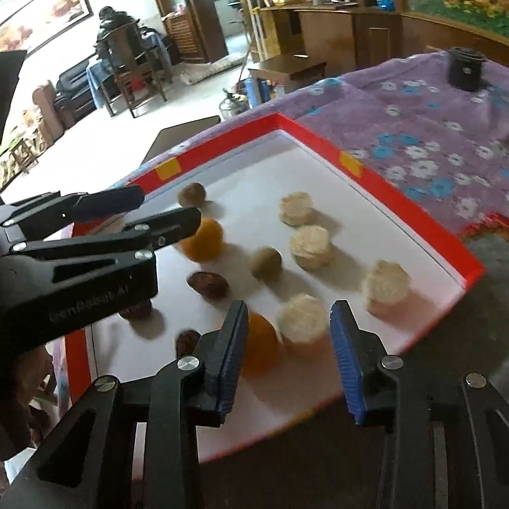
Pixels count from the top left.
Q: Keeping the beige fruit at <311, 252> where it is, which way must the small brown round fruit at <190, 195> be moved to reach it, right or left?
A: right
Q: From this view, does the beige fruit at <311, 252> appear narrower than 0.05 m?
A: yes
